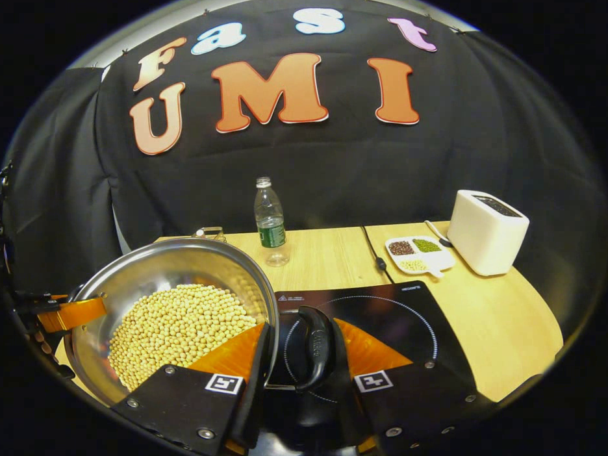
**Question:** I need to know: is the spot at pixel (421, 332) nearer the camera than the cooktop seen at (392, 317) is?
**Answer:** Yes

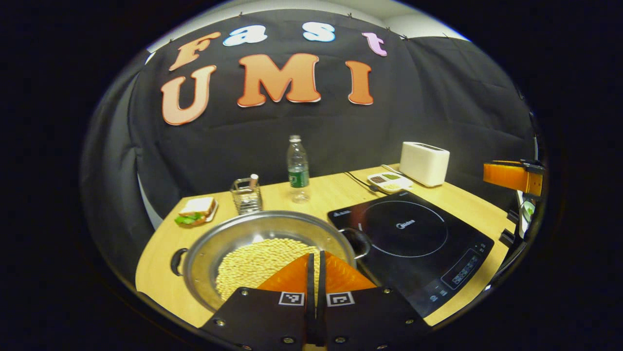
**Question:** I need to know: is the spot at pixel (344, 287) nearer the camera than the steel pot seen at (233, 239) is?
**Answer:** Yes

